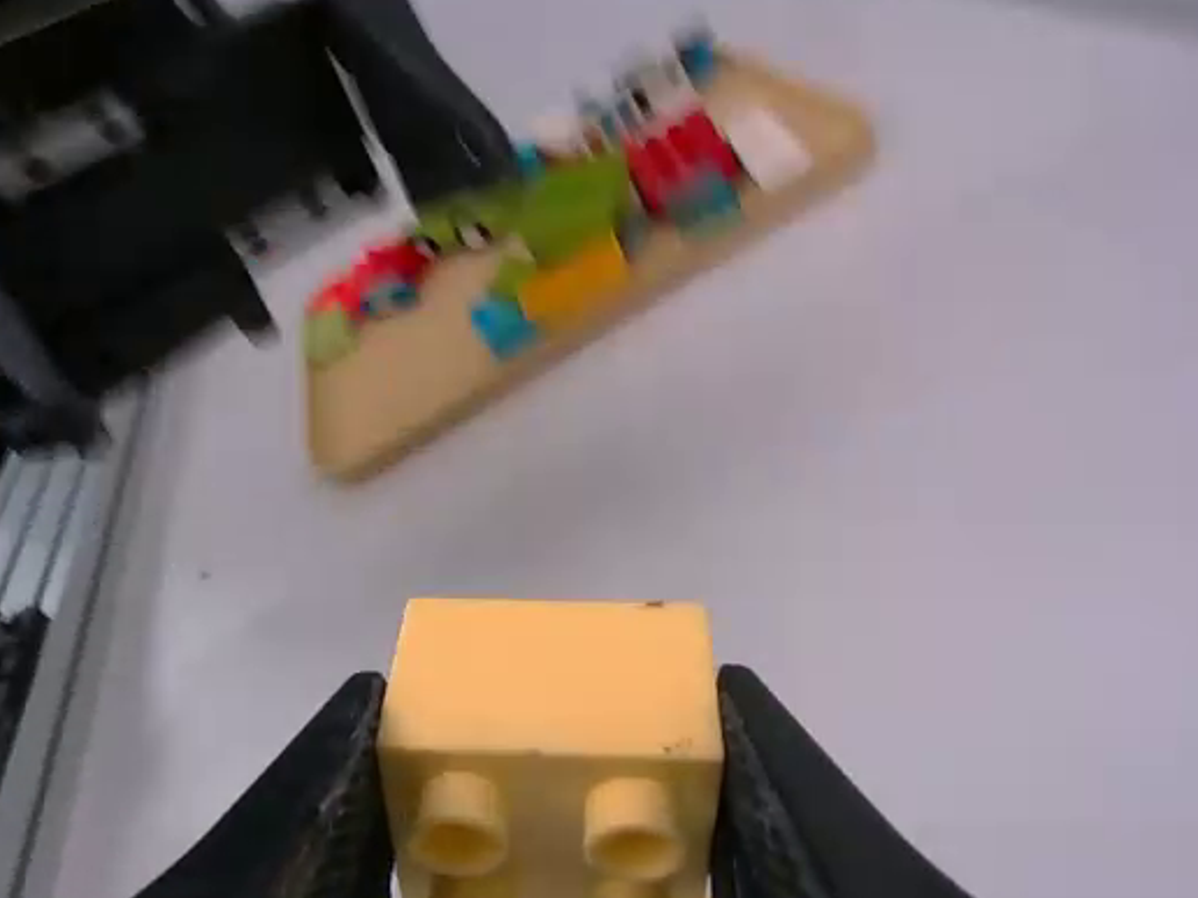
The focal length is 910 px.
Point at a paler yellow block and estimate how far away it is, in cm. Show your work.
Location: (558, 293)
Edges: (526, 310), (624, 257)
Size in the image = √((624 − 526)² + (310 − 257)²) = 111 px
True size ≈ 6.2 cm
Distance = focal length × true size / size in the image = 910 × 6.2 / 111 = 50.8 cm
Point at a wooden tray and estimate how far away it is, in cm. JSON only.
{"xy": [419, 374], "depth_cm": 57.7}
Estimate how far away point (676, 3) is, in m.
0.808
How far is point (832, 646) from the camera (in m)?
0.306
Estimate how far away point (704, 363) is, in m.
0.447
